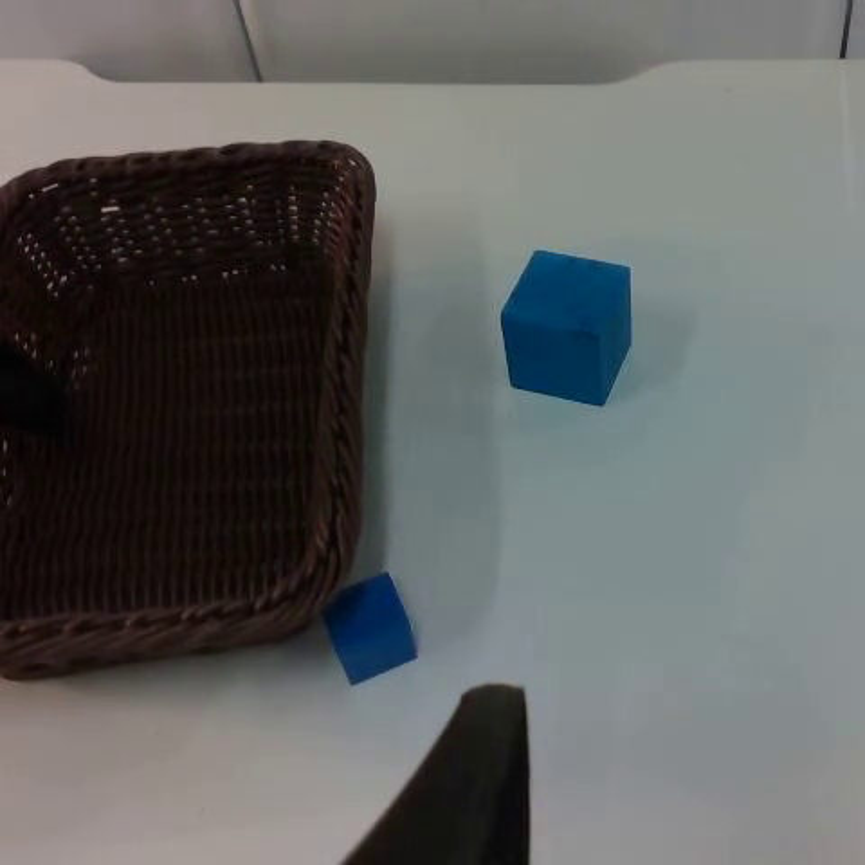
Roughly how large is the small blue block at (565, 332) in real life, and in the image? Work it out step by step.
Actual size ≈ 6.6 cm
Endpoints: (553, 395), (579, 259)
Apparent size = sqrt((579 - 553)^2 + (395 - 259)^2) = 138 px
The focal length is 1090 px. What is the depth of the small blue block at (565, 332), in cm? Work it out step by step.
Depth = focal length * actual size / apparent size = 1090 * 6.6 / 138 = 52.1 cm
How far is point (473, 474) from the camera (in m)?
0.506
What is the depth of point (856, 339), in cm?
55.1
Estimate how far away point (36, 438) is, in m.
0.516
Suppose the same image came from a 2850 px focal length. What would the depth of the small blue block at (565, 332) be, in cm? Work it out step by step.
Depth = focal length * actual size / apparent size = 2850 * 6.6 / 138 = 136.3 cm
